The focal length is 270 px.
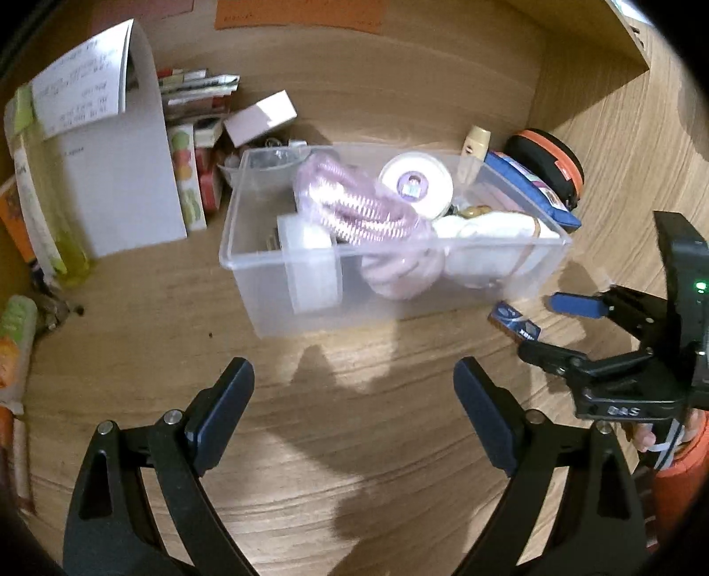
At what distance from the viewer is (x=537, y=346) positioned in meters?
0.154

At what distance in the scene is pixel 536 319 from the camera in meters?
0.212

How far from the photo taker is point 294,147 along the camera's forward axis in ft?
0.736

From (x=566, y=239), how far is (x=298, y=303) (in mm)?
214

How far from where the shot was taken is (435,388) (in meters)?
0.160

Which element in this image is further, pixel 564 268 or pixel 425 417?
pixel 564 268

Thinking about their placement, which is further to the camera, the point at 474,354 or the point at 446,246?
the point at 474,354

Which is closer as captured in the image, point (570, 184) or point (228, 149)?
point (228, 149)

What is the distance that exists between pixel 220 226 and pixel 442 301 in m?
0.221

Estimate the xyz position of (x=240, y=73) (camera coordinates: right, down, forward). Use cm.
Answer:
(-13.4, -25.1, 22.7)

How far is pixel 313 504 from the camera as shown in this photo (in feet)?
0.344

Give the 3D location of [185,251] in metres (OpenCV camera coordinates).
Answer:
(-0.158, -0.033, 0.220)

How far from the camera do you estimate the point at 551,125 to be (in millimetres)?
323

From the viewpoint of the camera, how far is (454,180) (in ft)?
0.966

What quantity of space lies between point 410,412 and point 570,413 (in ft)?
0.451

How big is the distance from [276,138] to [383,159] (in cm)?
11.9

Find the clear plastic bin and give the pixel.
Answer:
(390,262)

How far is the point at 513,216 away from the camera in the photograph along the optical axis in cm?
15.8
